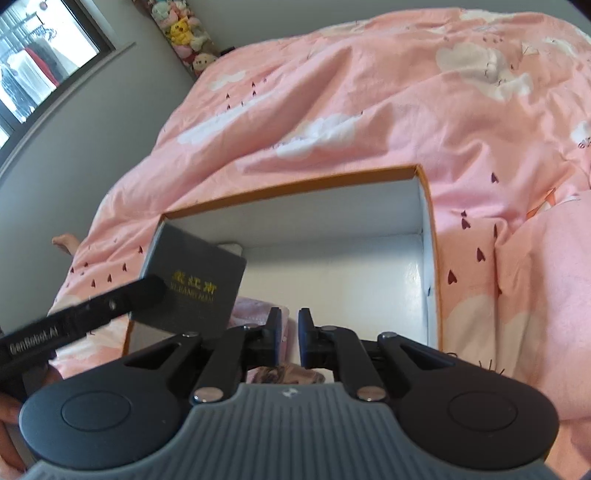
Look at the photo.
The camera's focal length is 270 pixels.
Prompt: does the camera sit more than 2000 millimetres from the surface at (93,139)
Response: no

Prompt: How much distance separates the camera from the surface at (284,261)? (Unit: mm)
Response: 348

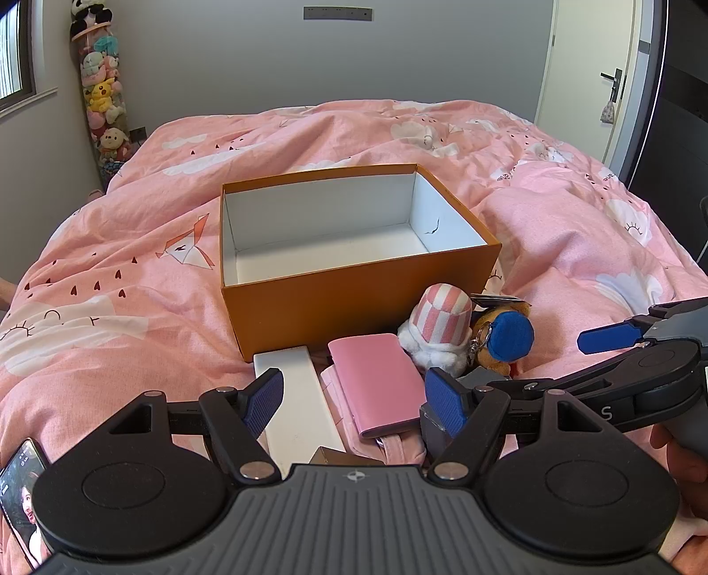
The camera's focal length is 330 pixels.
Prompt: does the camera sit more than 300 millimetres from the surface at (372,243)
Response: yes

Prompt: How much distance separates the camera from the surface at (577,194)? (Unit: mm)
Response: 478

